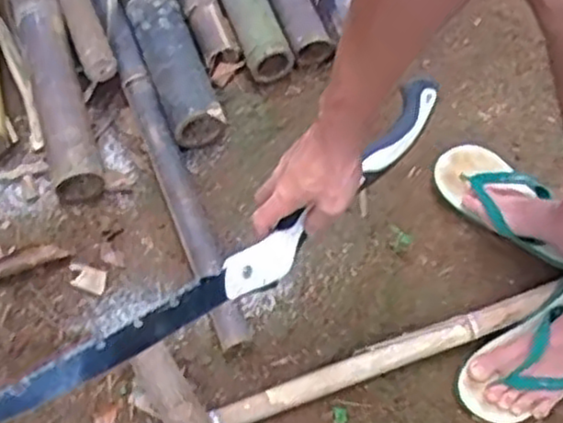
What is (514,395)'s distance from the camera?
0.993 metres

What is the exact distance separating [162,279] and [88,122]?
0.295m

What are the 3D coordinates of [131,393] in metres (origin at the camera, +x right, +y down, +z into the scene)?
(-0.200, 0.242, 0.936)

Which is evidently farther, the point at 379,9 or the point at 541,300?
the point at 541,300

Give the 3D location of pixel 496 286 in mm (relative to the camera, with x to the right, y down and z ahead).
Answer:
(311, 113, 1093)

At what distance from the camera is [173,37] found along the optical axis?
1.151 m

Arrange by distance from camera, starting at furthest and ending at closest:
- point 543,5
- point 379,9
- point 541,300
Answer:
point 541,300 → point 543,5 → point 379,9

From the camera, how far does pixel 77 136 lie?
1.068 meters

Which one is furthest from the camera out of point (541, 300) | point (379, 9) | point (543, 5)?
point (541, 300)

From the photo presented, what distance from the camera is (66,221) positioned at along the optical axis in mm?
1054

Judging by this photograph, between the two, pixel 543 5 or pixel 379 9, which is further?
pixel 543 5

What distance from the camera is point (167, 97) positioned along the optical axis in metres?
1.112

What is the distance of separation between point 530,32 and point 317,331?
2.151 ft

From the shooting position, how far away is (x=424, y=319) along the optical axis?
1.060 m

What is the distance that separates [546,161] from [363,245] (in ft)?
1.096

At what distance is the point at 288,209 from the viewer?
2.327 ft

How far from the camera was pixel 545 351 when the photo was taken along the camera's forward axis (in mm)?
993

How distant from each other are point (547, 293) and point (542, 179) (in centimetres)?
21.2

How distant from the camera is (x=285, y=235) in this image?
720mm

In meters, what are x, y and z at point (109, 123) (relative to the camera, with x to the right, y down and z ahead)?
(-0.276, -0.138, 1.155)

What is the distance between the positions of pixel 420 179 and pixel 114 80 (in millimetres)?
508

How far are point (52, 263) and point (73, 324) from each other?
99 mm
